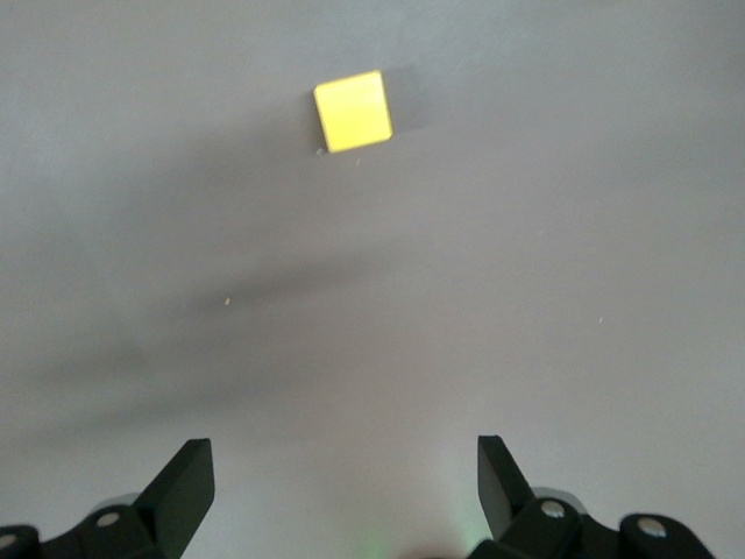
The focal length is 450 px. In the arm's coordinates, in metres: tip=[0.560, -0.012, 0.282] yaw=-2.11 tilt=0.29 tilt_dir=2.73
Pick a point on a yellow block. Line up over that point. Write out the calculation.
Yellow block: at (353, 105)
Where the gripper would land: (349, 226)
Offset right in the image ≈ 0.008 m
Offset up in the image ≈ 0.108 m
Image right, in the arm's axes = (cos(yaw), sin(yaw)) = (cos(-2.11), sin(-2.11)) = (-0.513, -0.858)
Image up, in the arm's axes = (-sin(yaw), cos(yaw)) = (0.858, -0.513)
Move = offset right · image right + offset up · image up = 0.008 · (-0.513, -0.858) + 0.108 · (0.858, -0.513) = (0.089, -0.062) m
New position = tip + move = (0.560, -0.012) + (0.089, -0.062) = (0.649, -0.074) m
Length of the move = √(0.089² + (-0.062)²) = 0.108 m
Lined up already (within 0.02 m)? 0.108 ≥ 0.02, so no
